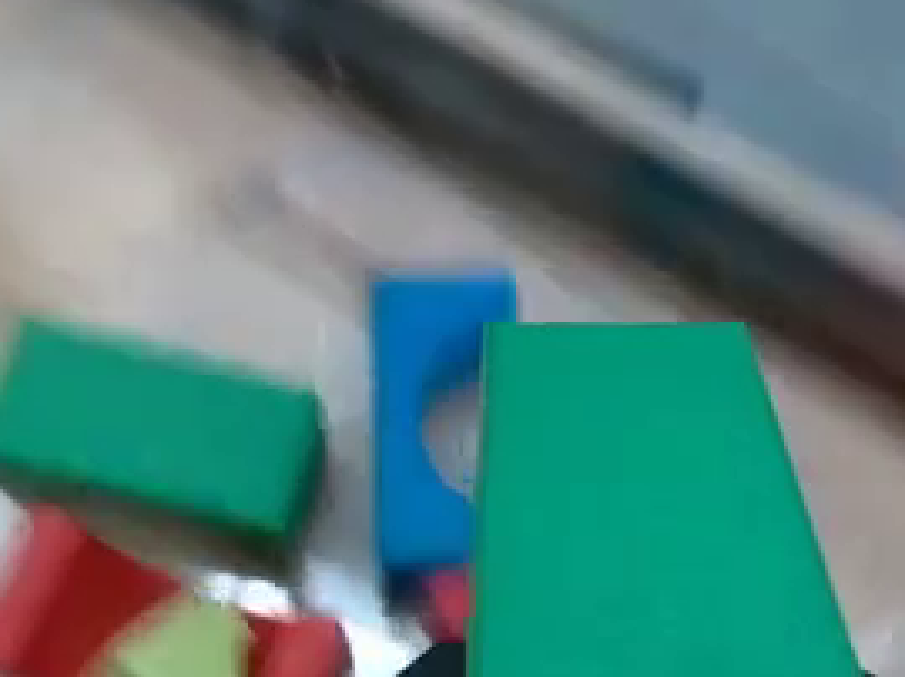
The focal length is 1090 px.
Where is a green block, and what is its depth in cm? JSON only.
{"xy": [638, 618], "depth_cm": 8.5}
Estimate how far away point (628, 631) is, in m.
0.084
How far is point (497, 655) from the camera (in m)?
0.083
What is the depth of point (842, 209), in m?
0.268
